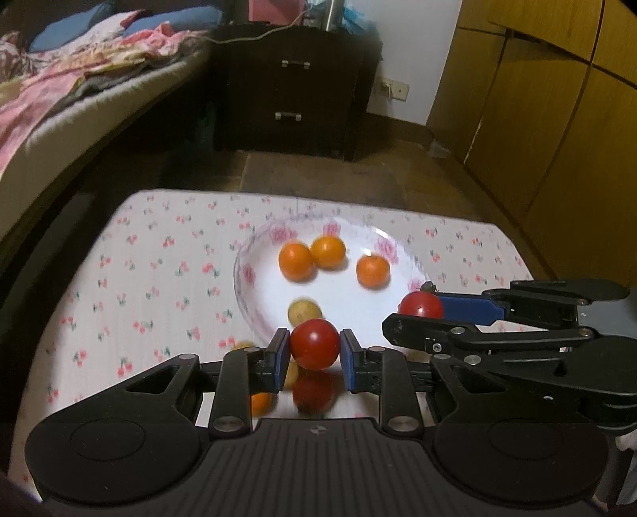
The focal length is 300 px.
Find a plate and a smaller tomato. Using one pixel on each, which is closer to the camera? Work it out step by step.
Plate: pixel (264, 293), depth ≈ 26.0 cm
Smaller tomato: pixel (315, 343), depth ≈ 14.2 cm
Depths: 14.2 < 26.0
Answer: smaller tomato
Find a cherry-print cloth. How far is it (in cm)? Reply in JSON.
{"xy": [151, 293], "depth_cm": 24.7}
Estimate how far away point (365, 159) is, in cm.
116.0
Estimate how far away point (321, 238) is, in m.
0.29
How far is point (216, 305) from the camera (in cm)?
25.5
